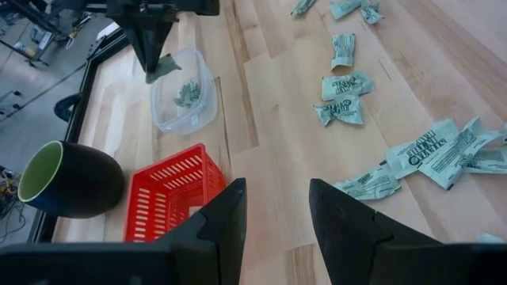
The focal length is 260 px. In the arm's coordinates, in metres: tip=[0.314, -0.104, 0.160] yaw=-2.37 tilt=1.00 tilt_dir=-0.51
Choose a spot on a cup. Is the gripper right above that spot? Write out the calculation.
Cup: pixel (73, 181)
Spot straight below the gripper: (337, 255)
Offset right in the image ~ -0.301 m
Offset up in the image ~ 0.096 m
Image right, in the arm's axes = (cos(yaw), sin(yaw)) = (cos(-2.37), sin(-2.37)) = (-0.717, -0.697)
Image up, in the arm's axes = (-sin(yaw), cos(yaw)) = (0.697, -0.717)
Move = offset right * image right + offset up * image up = -0.301 * (-0.717, -0.697) + 0.096 * (0.697, -0.717) = (0.283, 0.141) m
Target = tip + move = (0.314, -0.104) + (0.283, 0.141) = (0.597, 0.037) m
Length of the move = sqrt(0.283**2 + 0.141**2) = 0.316 m
Lined up (within 0.02 m)? 0.316 >= 0.02, so no
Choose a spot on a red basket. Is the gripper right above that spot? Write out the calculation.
Red basket: pixel (178, 183)
Spot straight below the gripper: (337, 255)
Offset right in the image ~ -0.184 m
Offset up in the image ~ 0.099 m
Image right, in the arm's axes = (cos(yaw), sin(yaw)) = (cos(-2.37), sin(-2.37)) = (-0.717, -0.697)
Image up, in the arm's axes = (-sin(yaw), cos(yaw)) = (0.697, -0.717)
Move = offset right * image right + offset up * image up = -0.184 * (-0.717, -0.697) + 0.099 * (0.697, -0.717) = (0.201, 0.057) m
Target = tip + move = (0.314, -0.104) + (0.201, 0.057) = (0.515, -0.047) m
Length of the move = sqrt(0.201**2 + 0.057**2) = 0.209 m
Lined up (within 0.02 m)? 0.209 >= 0.02, so no
